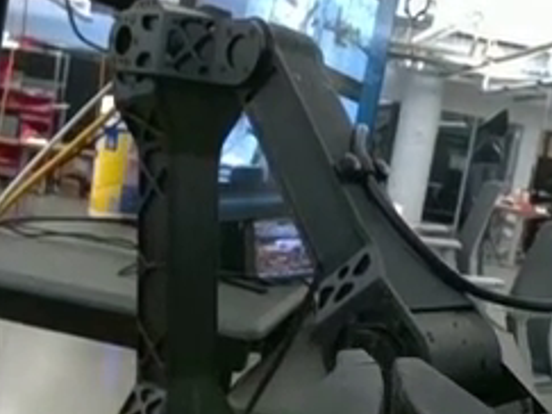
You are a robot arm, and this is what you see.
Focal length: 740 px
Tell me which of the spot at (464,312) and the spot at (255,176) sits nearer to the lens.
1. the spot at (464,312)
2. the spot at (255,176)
1
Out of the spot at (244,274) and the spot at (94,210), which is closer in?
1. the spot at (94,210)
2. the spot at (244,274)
2
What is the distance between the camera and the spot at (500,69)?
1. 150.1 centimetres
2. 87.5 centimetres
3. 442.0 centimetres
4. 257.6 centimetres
3
